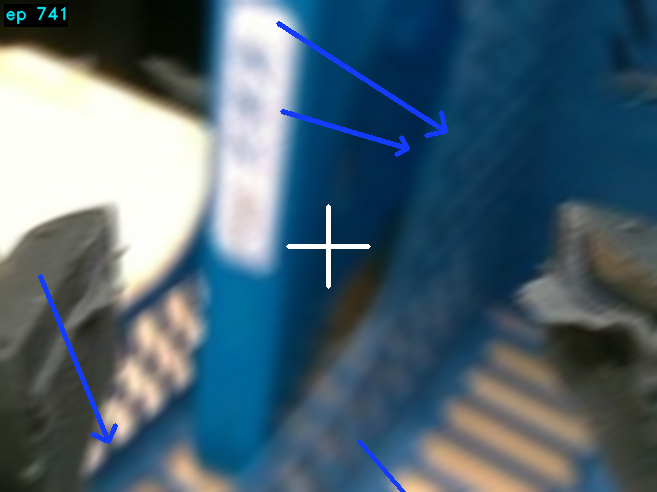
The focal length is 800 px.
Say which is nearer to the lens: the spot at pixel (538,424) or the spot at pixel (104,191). the spot at pixel (538,424)
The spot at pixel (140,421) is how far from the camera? 338 millimeters
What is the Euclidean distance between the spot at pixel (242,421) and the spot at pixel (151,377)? 52 millimeters
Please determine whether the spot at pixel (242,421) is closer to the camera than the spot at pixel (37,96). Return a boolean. true
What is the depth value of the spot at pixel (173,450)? 340 millimeters
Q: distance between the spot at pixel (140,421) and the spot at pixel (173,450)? 19 millimeters
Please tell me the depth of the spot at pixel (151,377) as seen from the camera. 336 millimeters
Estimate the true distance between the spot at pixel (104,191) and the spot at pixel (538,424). 281 millimeters
